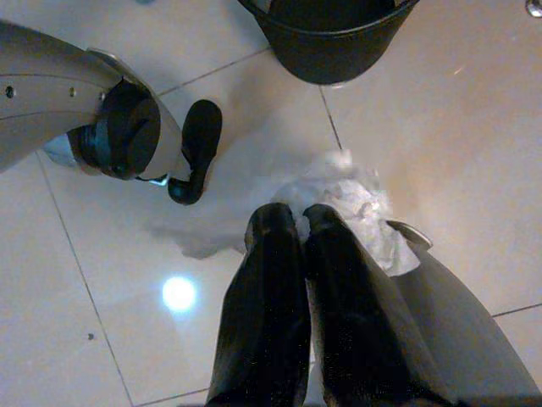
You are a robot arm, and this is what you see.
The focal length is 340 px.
From where the camera sits, does the crumpled white paper wad at 356,209 lie nearer than point 32,214? (yes/no)
Answer:
yes
how far away is point 268,15 from point 189,88
Roughly is fine. Tell me briefly.
Answer:
Straight line: 33 centimetres.
Are the camera and point 403,197 separated by more than 40 centimetres? (yes/no)
Answer:
yes
